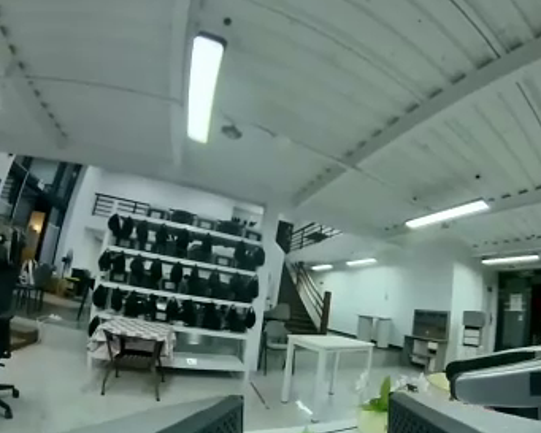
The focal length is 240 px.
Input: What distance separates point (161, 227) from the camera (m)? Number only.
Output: 2.95
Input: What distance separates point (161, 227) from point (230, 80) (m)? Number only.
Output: 1.82
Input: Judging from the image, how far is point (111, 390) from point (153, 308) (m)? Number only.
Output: 1.05
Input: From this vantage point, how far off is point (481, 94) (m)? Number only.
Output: 1.34
